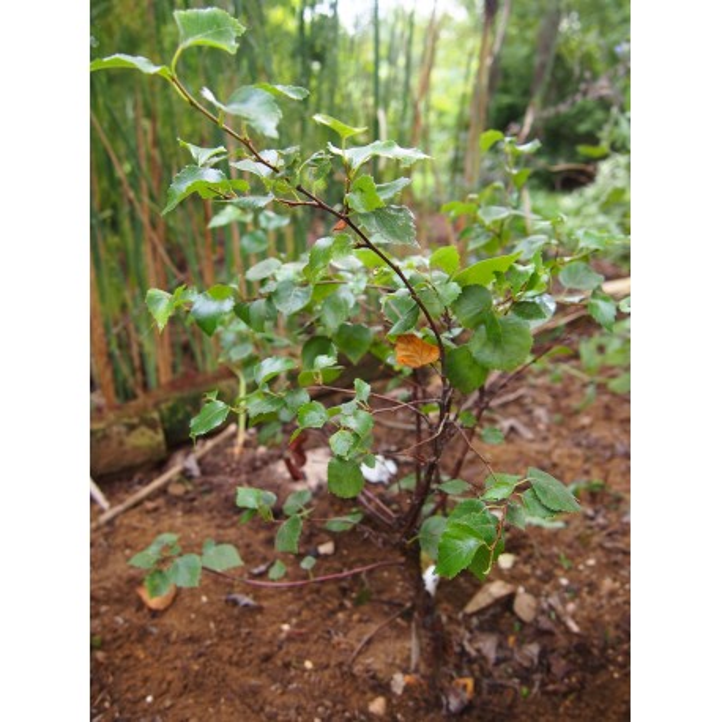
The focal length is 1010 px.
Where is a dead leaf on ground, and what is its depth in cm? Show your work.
Position in the image: (489, 596)
Endpoints: (464, 610), (509, 584)
Span in the image = √((509 - 464)² + (610 - 584)²) = 52 px
True span ≈ 5.1 cm
Distance from the camera = focal length × true span / span in the image = 1010 × 5.1 / 52 = 99.1 cm
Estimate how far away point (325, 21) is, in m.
1.118
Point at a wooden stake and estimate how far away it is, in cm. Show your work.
Position in the image: (163, 478)
Endpoints: (93, 527), (235, 427)
Span in the image = √((235 - 93)² + (527 - 427)²) = 174 px
True span ≈ 19.7 cm
Distance from the camera = focal length × true span / span in the image = 1010 × 19.7 / 174 = 114.4 cm
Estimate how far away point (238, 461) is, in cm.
118.8
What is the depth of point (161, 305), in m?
0.690
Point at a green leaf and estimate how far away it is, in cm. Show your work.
Position in the image: (379, 152)
Endpoints: (328, 148), (427, 156)
Span in the image = √((427 - 328)² + (156 - 148)²) = 99 px
True span ≈ 6.1 cm
Distance from the camera = focal length × true span / span in the image = 1010 × 6.1 / 99 = 62.2 cm
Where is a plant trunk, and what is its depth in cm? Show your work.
Position in the image: (424, 626)
Endpoints: (413, 541), (437, 700)
Span in the image = √((437 - 413)² + (700 - 541)²) = 161 px
True span ≈ 14.4 cm
Distance from the camera = focal length × true span / span in the image = 1010 × 14.4 / 161 = 90.3 cm
